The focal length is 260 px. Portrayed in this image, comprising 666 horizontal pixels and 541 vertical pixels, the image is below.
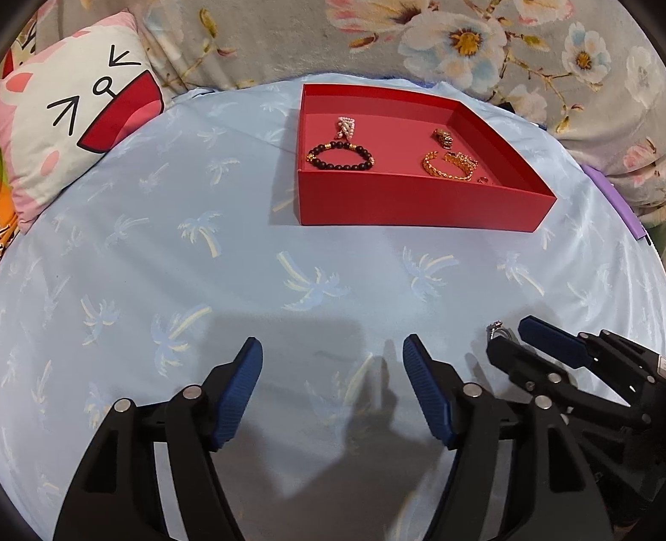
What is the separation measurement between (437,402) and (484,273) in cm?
13.8

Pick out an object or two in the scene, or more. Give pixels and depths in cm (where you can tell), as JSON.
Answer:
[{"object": "ring", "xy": [499, 331]}, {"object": "black bead bracelet", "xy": [340, 158]}, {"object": "gold chain bracelet", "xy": [448, 166]}, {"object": "red box", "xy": [416, 207], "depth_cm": 18.4}, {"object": "cat-face pillow", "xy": [71, 117]}, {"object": "floral blanket", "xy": [458, 41]}]

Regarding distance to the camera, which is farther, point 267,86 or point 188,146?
point 267,86

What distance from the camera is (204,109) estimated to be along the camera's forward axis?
317 mm

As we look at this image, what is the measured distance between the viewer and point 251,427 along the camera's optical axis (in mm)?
109

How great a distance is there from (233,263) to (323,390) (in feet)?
0.333

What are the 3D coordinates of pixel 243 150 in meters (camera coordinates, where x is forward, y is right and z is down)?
(0.260, -0.100, -0.135)

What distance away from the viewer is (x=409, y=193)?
0.564 feet

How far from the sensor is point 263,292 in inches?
6.19

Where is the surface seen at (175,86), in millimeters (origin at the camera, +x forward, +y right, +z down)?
(380, -336, -395)

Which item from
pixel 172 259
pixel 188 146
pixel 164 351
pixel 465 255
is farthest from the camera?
pixel 188 146

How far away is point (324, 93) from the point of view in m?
0.302

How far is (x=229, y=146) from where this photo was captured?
265mm

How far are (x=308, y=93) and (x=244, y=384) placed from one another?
355mm

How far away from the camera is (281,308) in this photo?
151mm

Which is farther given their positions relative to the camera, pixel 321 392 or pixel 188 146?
pixel 188 146

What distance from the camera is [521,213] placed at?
0.190 meters

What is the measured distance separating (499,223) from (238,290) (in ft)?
0.732
